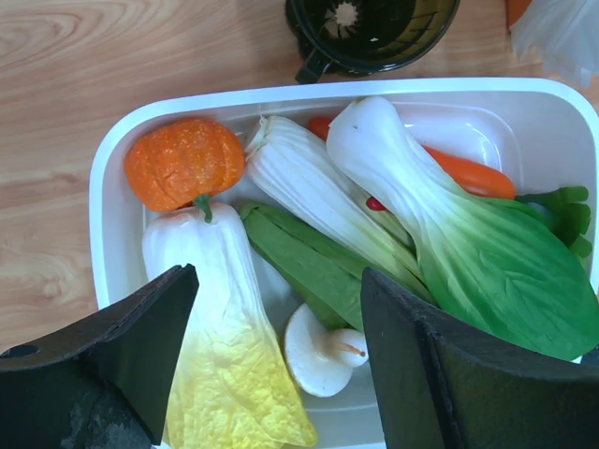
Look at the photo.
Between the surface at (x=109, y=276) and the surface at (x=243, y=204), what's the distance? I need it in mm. 115 millimeters.
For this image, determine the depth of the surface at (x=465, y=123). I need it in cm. 34.9 centimeters.
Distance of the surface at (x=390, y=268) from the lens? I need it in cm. 32.1 centimeters.
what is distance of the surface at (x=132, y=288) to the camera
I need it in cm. 29.9 centimeters.
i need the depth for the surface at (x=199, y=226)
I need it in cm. 28.6 centimeters.
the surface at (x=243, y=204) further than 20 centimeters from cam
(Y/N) Y.
